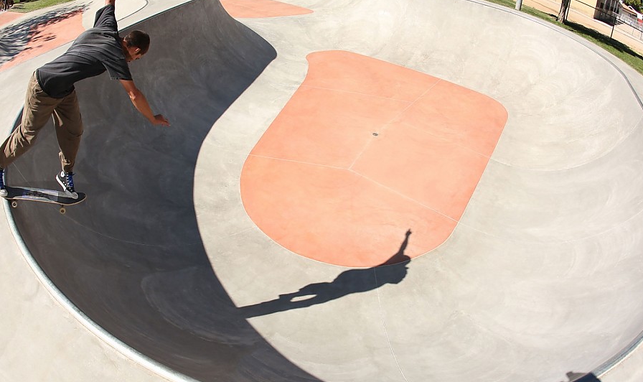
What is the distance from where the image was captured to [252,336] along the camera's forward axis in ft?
20.9

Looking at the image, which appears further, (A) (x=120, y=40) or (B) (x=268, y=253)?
(B) (x=268, y=253)

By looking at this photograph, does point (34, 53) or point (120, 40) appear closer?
point (120, 40)

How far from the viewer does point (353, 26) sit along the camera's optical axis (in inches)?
712

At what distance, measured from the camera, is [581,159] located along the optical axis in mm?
10669

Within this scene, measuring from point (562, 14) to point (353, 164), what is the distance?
1679cm

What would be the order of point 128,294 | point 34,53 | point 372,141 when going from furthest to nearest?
1. point 34,53
2. point 372,141
3. point 128,294

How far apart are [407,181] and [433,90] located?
5.46 meters

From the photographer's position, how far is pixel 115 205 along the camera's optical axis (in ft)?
26.0

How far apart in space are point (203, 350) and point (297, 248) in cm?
314

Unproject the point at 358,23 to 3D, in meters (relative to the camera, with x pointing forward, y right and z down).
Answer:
(18.16, 1.48, -6.75)

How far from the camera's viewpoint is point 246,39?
15397mm

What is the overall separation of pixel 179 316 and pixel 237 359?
132 cm

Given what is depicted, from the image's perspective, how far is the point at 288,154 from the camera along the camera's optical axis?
11.0 m

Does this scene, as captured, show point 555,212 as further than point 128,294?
Yes

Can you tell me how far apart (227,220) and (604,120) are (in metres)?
9.51

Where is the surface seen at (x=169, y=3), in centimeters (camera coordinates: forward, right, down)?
(1239, -420, -516)

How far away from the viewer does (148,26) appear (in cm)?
1075

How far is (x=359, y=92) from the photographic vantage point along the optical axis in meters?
14.0

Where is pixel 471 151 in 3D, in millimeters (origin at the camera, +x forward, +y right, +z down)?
(11666, 3902, -1028)

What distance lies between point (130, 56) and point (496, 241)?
7.19 metres

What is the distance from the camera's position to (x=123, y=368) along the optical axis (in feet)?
13.0

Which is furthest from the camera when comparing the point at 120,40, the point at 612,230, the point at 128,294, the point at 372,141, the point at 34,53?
the point at 34,53
